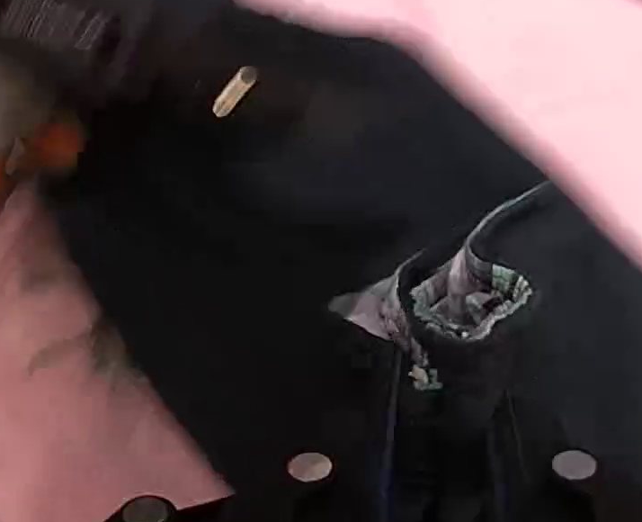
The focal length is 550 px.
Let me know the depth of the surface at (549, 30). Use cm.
28.2 centimetres
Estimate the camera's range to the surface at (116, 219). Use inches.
7.6 inches
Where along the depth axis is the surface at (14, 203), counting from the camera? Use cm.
20.3 centimetres
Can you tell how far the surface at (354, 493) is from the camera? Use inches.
3.1 inches
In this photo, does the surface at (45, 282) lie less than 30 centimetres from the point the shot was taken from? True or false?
True
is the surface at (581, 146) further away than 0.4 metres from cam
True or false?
False
